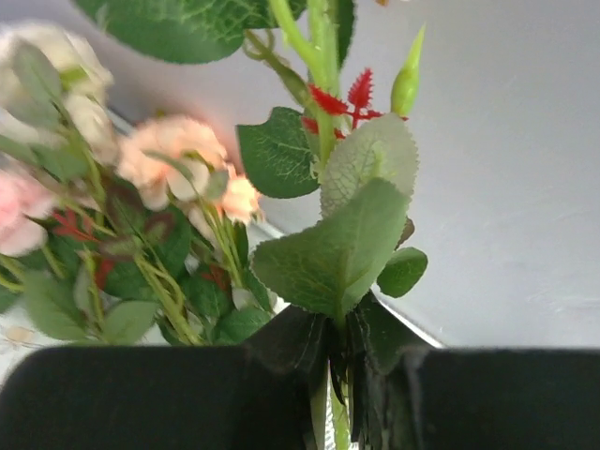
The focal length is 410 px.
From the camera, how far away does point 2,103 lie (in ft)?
0.922

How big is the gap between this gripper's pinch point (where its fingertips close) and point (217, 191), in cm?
18.7

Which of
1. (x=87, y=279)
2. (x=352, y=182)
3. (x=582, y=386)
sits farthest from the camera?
(x=87, y=279)

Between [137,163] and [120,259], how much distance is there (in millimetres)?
69

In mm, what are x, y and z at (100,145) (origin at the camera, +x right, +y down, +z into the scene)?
(-134, -54, 290)

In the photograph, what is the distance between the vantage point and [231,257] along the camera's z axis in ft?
1.075

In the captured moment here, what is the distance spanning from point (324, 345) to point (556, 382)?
60 millimetres

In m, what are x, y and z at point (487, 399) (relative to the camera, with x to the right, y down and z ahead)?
(0.014, 0.013, 0.029)

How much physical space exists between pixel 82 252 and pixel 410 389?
1.011 ft

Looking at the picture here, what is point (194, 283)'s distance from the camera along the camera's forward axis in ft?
1.087

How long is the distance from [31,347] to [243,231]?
0.177 m

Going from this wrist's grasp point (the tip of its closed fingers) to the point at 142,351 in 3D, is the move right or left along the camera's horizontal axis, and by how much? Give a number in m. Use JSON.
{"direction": "left", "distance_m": 0.027}

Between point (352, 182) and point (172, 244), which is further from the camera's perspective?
point (172, 244)

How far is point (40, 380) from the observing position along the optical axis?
3.4 cm

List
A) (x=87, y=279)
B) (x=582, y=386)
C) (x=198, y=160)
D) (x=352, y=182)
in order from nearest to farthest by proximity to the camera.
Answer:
(x=582, y=386), (x=352, y=182), (x=87, y=279), (x=198, y=160)

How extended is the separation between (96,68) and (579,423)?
34.3 centimetres

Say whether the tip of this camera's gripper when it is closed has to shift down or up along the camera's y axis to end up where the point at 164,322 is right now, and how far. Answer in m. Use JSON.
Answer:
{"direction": "down", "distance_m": 0.057}

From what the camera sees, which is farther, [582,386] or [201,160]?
[201,160]

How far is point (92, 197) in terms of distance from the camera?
0.293 m

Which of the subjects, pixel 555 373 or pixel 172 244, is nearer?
pixel 555 373

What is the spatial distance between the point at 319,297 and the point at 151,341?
0.271m

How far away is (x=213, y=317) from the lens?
1.083ft

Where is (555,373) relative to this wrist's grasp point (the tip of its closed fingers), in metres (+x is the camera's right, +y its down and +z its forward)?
(0.006, -0.008, -0.118)

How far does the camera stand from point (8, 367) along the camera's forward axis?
1.029ft

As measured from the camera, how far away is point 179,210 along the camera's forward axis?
31.5 centimetres

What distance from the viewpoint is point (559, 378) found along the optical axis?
0.098ft

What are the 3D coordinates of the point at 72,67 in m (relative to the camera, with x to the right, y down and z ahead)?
(-0.153, -0.107, 0.290)
